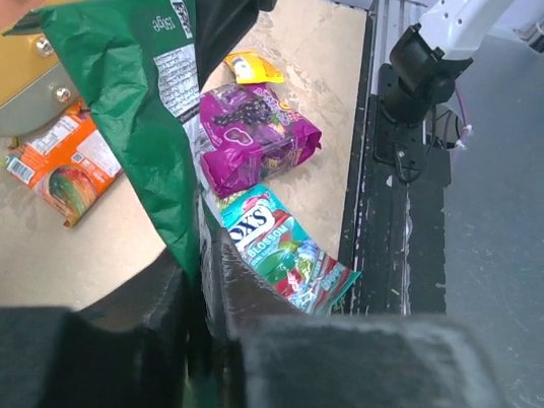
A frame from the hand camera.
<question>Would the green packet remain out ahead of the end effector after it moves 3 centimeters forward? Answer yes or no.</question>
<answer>No.</answer>
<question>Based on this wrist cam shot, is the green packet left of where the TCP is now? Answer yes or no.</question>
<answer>Yes.</answer>
